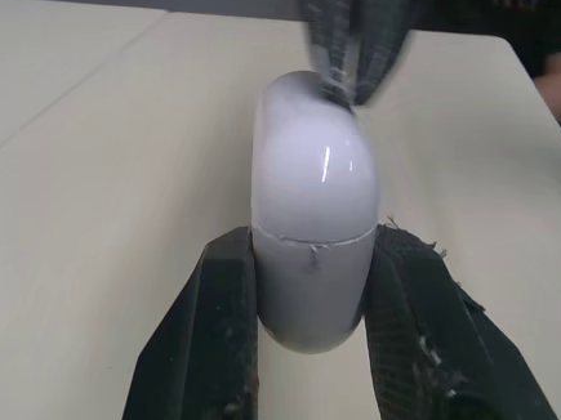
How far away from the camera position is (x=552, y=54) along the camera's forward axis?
873 mm

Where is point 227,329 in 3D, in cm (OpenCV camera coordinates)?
(-0.7, 1.5, 6.5)

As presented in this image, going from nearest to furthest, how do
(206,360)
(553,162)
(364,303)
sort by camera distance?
(206,360) < (364,303) < (553,162)

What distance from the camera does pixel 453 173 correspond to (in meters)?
0.327

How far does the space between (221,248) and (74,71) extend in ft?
1.390

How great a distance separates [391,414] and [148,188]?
0.825ft

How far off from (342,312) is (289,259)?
0.014 metres

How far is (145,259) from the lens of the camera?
0.253m

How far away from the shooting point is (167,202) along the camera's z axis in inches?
11.43

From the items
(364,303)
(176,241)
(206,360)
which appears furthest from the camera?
(176,241)

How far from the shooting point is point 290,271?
76 millimetres

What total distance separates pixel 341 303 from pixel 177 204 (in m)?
0.222

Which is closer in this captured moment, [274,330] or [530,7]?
[274,330]

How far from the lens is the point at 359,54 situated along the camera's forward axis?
7.9 cm

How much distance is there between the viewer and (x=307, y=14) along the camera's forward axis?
3.38 inches

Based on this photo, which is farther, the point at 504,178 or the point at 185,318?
the point at 504,178

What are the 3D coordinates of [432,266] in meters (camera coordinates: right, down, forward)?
(0.022, 0.008, 0.074)

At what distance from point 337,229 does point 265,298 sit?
1.8 centimetres

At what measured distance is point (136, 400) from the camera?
6.0cm

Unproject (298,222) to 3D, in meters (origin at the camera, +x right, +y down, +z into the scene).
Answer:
(0.003, 0.002, 0.073)

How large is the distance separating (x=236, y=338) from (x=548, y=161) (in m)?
0.343

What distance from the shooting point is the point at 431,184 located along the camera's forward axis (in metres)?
0.316
